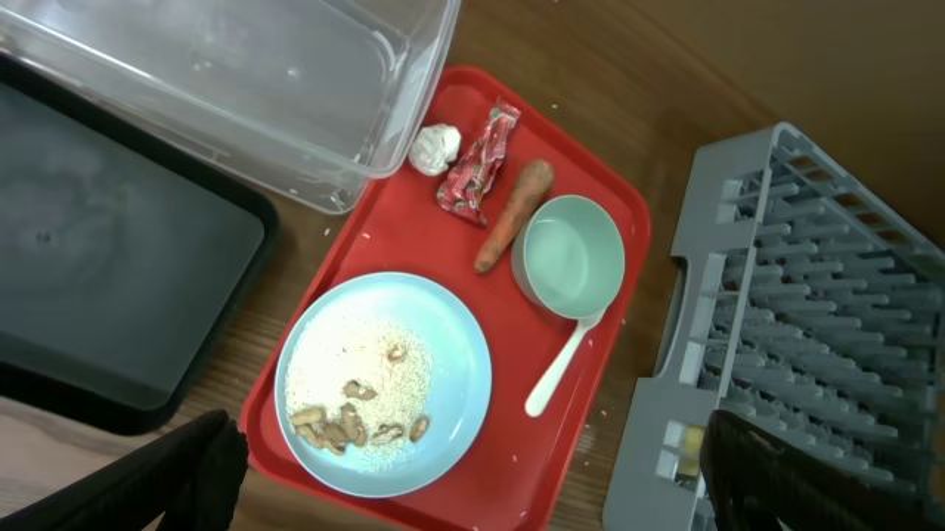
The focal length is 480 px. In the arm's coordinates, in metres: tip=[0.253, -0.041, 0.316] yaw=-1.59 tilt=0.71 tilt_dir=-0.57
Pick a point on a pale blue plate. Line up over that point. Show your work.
Pale blue plate: pixel (389, 295)
Where the gripper would land: (307, 354)
Error right in the image ~ 0.065 m
Error up in the image ~ 0.049 m
Image right, in the arm's axes = (cos(yaw), sin(yaw)) = (cos(-1.59), sin(-1.59)) = (-0.019, -1.000)
Image up, in the arm's axes = (-sin(yaw), cos(yaw)) = (1.000, -0.019)
Move = error right * image right + error up * image up = 0.065 * (-0.019, -1.000) + 0.049 * (1.000, -0.019) = (0.048, -0.066) m
Target = tip + move = (0.253, -0.041) + (0.048, -0.066) = (0.301, -0.107) m
Length of the move = sqrt(0.048**2 + (-0.066)**2) = 0.082 m
Lined up before moving (within 0.02 m)? 0.082 >= 0.02, so no
